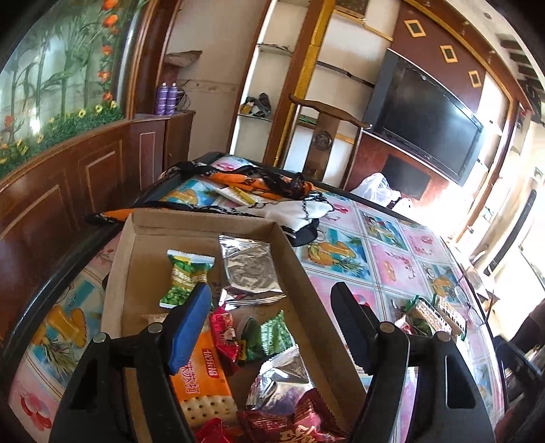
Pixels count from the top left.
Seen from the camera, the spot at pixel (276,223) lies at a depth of 0.301 meters.
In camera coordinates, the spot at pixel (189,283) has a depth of 0.191 meters.
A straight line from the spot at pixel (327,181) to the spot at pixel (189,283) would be 1.584 meters long.
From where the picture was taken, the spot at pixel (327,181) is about 1.618 meters away.
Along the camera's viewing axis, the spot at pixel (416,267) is 0.383 meters out.
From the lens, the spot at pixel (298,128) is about 1.371 meters away.
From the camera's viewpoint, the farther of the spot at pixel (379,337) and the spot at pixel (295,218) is the spot at pixel (295,218).
